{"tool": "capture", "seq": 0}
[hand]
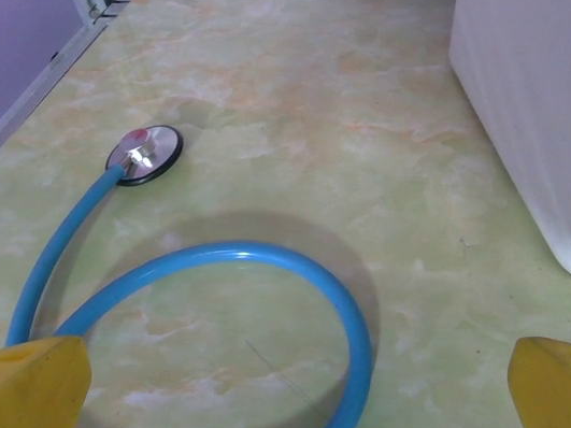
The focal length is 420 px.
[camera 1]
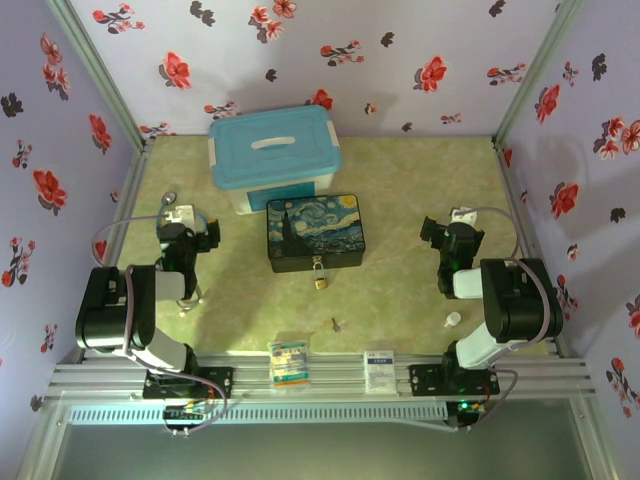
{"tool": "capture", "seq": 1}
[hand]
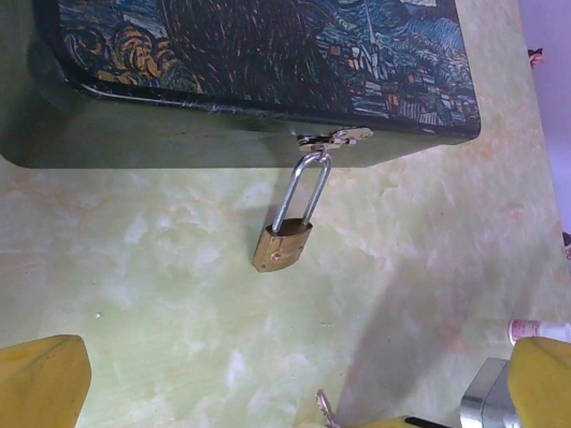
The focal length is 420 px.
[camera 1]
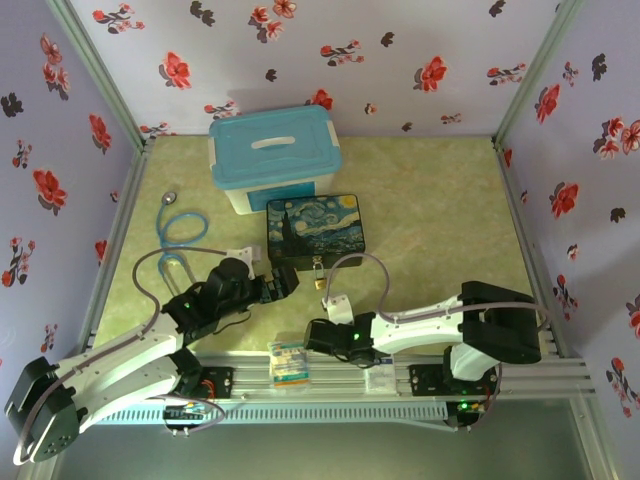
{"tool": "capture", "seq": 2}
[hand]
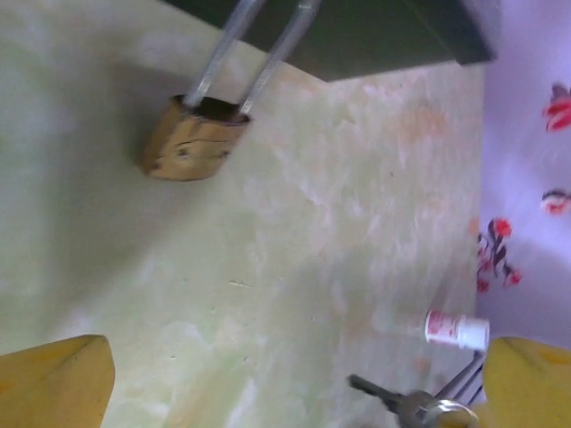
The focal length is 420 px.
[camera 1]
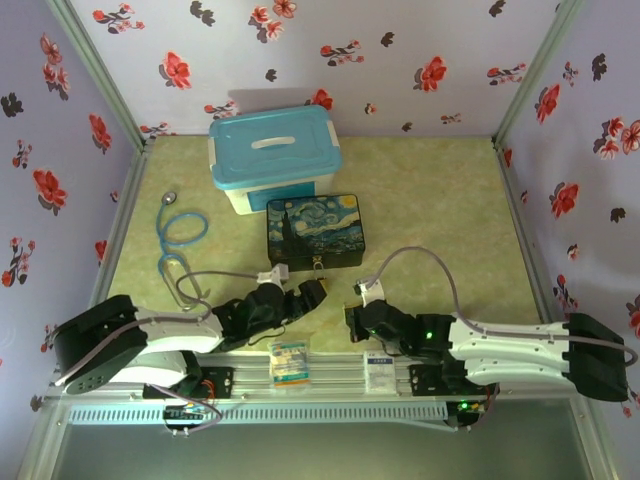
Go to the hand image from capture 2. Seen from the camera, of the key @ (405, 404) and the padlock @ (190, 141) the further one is the key.
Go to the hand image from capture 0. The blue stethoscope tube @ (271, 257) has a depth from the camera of 19.0 cm.
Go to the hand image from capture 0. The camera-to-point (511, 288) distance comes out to 17.7 cm.
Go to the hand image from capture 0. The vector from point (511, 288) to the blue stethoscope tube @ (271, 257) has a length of 10.3 cm.
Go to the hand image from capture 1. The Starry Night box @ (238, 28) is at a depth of 13.9 cm.
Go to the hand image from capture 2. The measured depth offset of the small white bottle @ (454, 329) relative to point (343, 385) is 12.0 cm.
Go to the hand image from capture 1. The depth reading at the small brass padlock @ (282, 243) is 22.0 cm.
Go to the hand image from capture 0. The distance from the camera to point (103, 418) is 15.7 cm.
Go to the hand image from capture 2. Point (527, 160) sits 63.2 cm from the camera.
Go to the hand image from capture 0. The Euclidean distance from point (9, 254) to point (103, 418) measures 10.3 cm.
